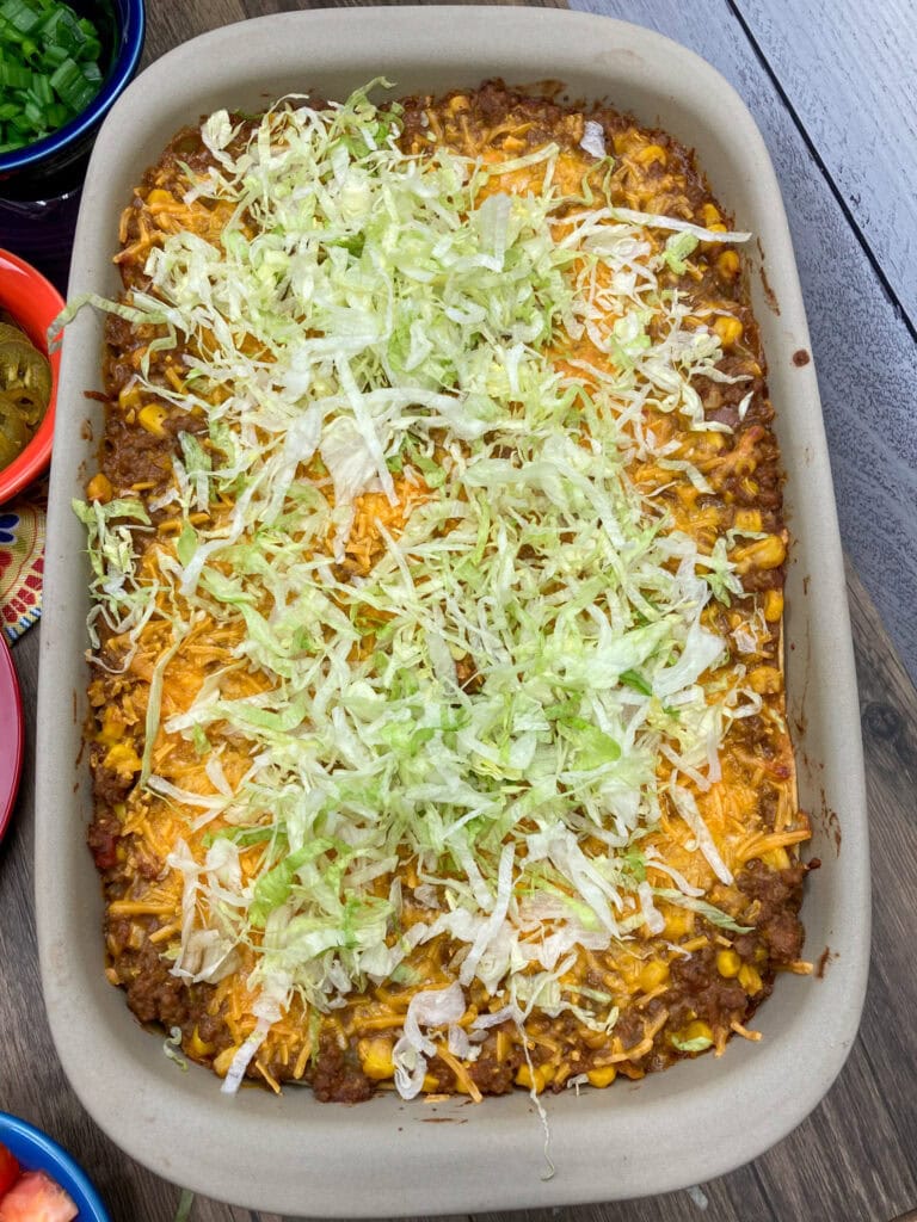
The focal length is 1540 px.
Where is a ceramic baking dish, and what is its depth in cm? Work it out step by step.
Location: (824, 692)
Opposite edges: (456, 7), (465, 1205)
Size in pixels = √((465 − 456)² + (1205 − 7)²) = 1198 px
Real size ≈ 36.0 cm
Depth = focal length × real size / size in pixels = 1540 × 36.0 / 1198 = 46.3 cm
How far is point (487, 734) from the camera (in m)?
0.456
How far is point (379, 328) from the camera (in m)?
0.470
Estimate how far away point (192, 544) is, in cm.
46.0
